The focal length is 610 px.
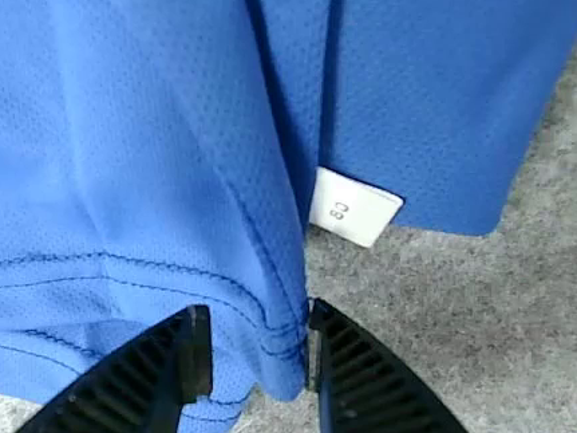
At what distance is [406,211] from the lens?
0.138 meters

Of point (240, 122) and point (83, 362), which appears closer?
point (240, 122)

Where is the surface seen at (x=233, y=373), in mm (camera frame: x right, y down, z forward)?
(-14, 41, 157)

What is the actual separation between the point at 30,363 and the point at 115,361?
0.070 meters

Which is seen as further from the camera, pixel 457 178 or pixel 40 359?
pixel 40 359

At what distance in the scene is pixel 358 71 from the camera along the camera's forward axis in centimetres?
12.3

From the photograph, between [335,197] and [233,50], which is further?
[335,197]

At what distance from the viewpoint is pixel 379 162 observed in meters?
0.133

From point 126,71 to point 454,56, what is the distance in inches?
2.58

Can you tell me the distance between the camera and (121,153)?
13.1 cm

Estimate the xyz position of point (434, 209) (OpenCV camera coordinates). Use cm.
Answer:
(3.2, -0.1, 13.8)

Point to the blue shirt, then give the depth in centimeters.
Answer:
[63,111], 13.5 centimeters

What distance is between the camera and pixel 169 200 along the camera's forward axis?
135 mm

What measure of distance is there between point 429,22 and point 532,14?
0.063 feet

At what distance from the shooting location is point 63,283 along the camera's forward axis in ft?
0.495

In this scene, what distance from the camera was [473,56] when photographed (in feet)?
0.402

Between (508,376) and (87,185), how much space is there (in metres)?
0.128

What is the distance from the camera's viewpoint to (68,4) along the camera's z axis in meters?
0.121
